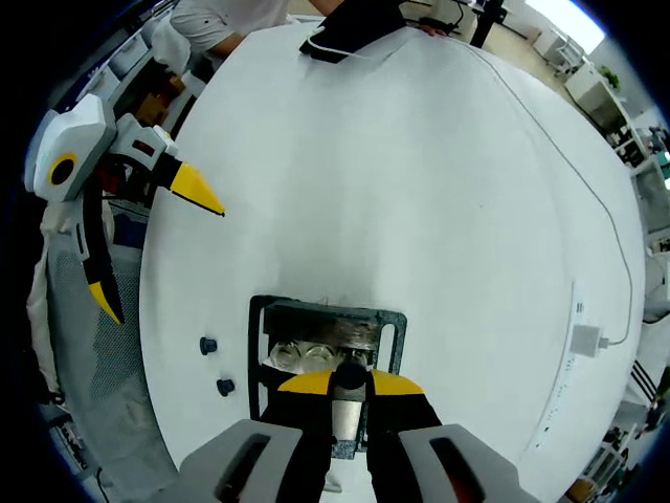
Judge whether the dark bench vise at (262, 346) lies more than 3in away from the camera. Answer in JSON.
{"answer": true}
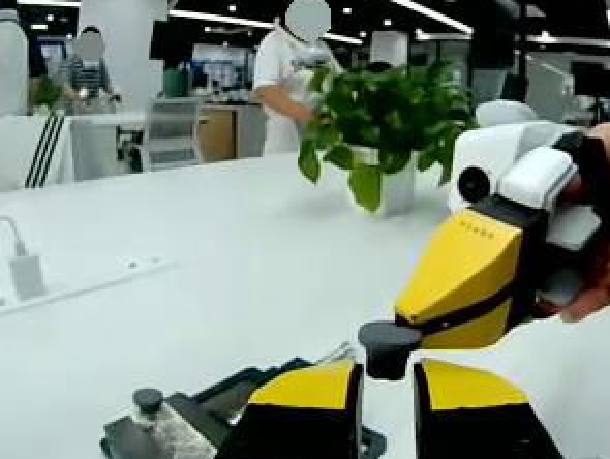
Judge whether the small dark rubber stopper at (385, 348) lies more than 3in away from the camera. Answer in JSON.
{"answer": true}
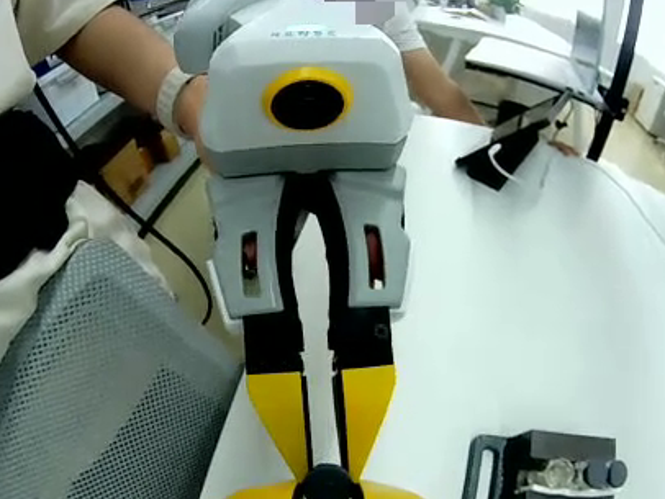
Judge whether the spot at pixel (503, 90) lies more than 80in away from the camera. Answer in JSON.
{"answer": true}
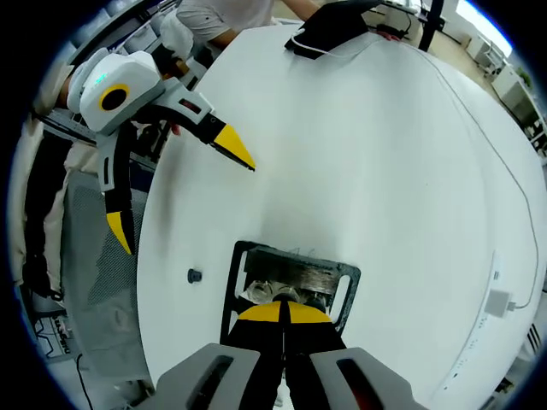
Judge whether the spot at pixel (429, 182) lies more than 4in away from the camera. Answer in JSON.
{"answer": true}
